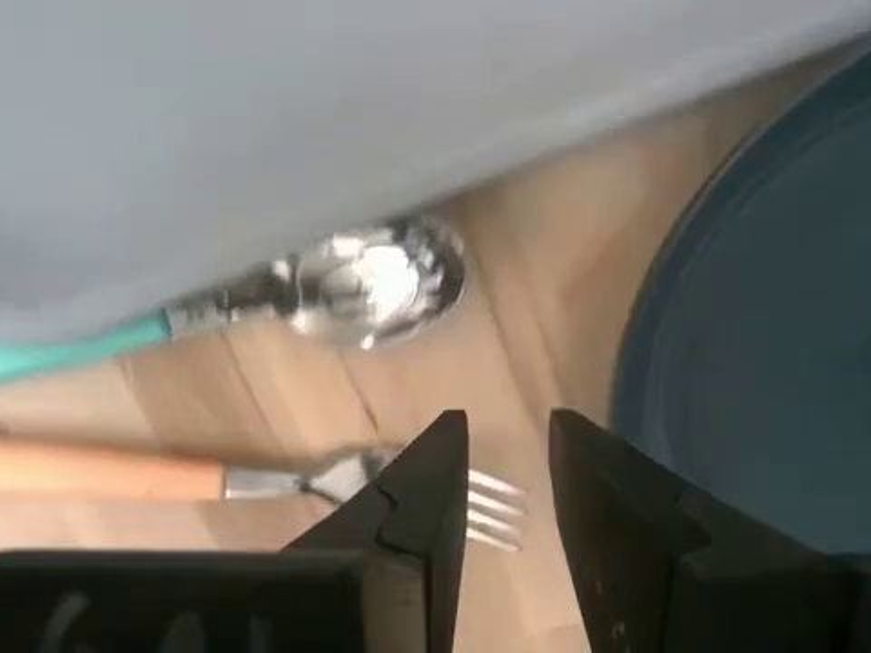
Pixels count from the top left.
Q1. Still short of the fork near 305,479 after the jaws advance 26 millimeters straight ahead?
A1. yes

Q2. The fork near 305,479 left of the gripper?
A2. yes

Q3. In the wrist-mounted camera's picture, how far above or below the tool's aim does the fork near 305,479 appear (millimeters)?
A3. 56 down

